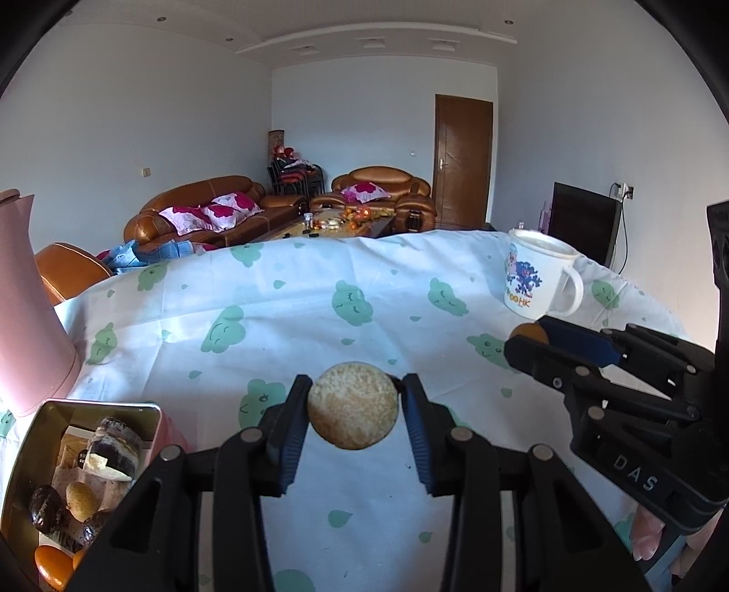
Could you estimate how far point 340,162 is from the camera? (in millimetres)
Roughly 3803 mm from the viewpoint.
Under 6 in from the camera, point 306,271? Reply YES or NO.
NO
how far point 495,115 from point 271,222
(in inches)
Close to 139.6 in.
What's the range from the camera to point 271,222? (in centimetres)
The depth is 262.6 cm.
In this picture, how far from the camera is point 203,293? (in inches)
I'd say 11.4 in.
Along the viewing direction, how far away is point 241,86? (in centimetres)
I'd say 271.2 cm.
